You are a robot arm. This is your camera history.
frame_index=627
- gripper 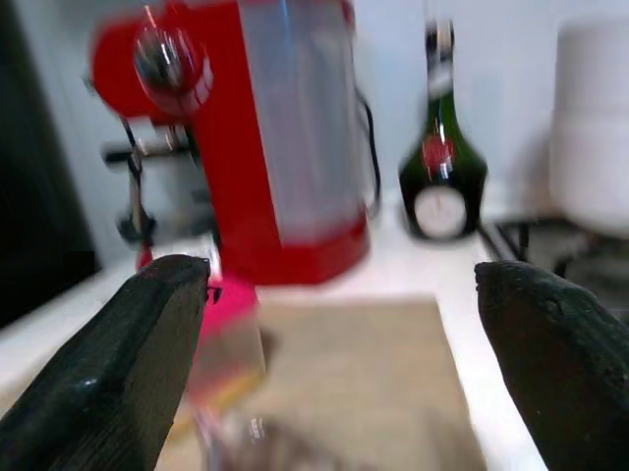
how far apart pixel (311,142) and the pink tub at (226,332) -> About 187 mm
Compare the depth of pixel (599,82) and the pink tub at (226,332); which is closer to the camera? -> The pink tub at (226,332)
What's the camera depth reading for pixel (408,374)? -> About 263 mm
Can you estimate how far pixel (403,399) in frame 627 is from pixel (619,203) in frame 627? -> About 220 mm
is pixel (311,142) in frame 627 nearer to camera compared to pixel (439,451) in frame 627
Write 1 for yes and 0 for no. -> 0
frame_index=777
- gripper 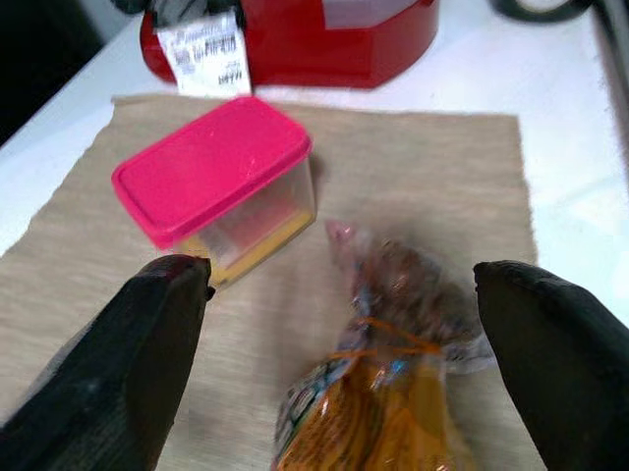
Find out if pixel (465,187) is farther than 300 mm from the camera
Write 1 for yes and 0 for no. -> 0
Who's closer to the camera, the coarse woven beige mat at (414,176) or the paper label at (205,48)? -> The coarse woven beige mat
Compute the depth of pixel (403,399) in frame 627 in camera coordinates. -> About 242 mm
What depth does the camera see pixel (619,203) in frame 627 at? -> About 294 mm
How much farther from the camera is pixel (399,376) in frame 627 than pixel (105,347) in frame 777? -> 204 mm
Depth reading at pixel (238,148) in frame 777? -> About 198 mm
